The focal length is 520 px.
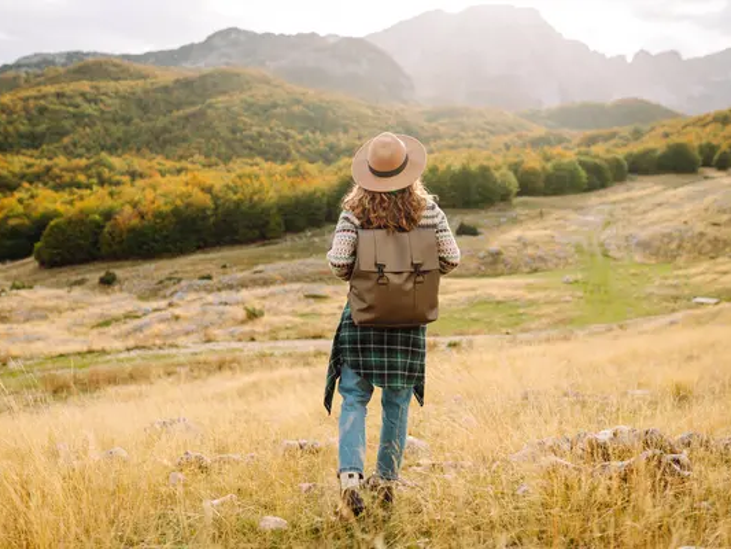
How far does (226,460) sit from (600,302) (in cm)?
3079

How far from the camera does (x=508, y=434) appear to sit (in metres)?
4.62

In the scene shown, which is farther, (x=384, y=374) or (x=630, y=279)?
(x=630, y=279)

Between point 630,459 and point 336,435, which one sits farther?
point 336,435

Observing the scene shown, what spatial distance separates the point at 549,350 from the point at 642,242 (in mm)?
35844

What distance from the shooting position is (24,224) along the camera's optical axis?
78071 millimetres

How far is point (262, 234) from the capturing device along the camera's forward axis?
6893 cm

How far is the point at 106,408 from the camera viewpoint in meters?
10.7

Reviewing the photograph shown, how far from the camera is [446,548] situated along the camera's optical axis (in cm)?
284

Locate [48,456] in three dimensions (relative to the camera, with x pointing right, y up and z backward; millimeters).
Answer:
(-2662, -1527, -4349)

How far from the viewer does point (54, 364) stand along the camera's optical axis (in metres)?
20.2

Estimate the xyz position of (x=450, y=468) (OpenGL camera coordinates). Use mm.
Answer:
(656, -1498, -4041)

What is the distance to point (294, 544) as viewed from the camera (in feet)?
9.91

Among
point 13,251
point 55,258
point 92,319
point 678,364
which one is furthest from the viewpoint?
point 13,251

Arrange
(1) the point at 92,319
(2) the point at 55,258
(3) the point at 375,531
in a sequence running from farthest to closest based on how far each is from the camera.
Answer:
(2) the point at 55,258 > (1) the point at 92,319 > (3) the point at 375,531

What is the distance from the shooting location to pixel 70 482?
3.43 metres

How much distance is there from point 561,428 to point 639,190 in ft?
258

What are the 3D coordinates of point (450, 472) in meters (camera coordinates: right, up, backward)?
(0.63, -1.47, -3.88)

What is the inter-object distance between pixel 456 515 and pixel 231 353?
20.3 metres

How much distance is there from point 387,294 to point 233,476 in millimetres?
2016

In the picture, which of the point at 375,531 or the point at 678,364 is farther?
the point at 678,364

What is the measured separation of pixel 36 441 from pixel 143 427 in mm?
2912

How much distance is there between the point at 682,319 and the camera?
23.1m
